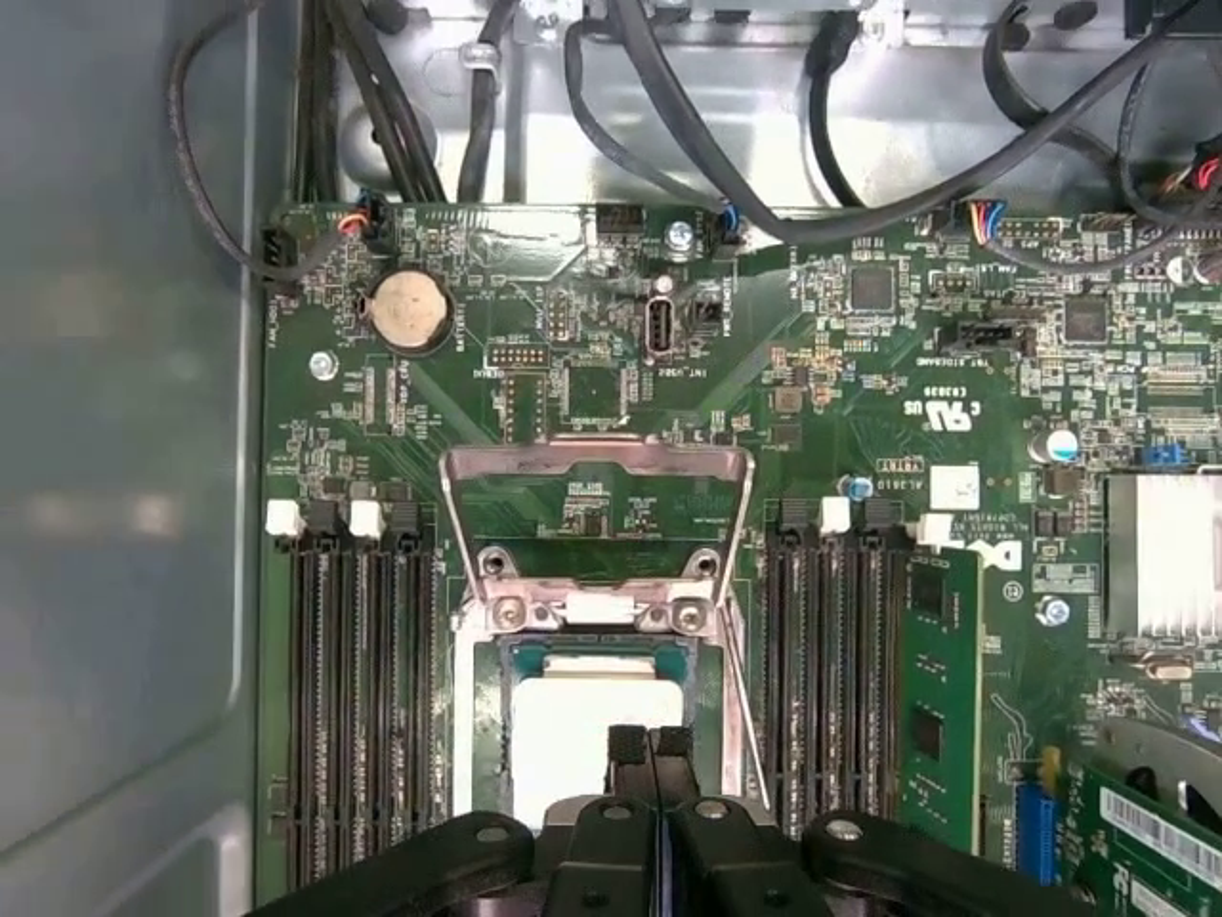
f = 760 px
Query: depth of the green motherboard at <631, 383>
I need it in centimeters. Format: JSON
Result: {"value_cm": 20.1}
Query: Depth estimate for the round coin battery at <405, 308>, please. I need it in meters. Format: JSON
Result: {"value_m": 0.195}
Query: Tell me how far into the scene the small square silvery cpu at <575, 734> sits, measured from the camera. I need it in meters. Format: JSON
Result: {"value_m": 0.190}
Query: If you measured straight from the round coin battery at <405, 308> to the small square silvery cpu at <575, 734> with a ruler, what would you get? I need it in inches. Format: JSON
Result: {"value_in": 4.6}
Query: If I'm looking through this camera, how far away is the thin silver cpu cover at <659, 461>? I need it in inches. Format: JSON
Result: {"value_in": 7.9}
